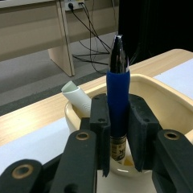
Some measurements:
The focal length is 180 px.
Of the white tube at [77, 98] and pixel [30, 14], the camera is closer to the white tube at [77, 98].
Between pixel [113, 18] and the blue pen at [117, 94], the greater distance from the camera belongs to pixel [113, 18].
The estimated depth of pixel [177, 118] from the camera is 138 mm.
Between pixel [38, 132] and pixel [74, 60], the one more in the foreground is pixel [38, 132].
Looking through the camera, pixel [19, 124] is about 312 mm away.
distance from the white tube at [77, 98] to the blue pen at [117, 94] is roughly 42 mm
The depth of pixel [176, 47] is 1159 mm.
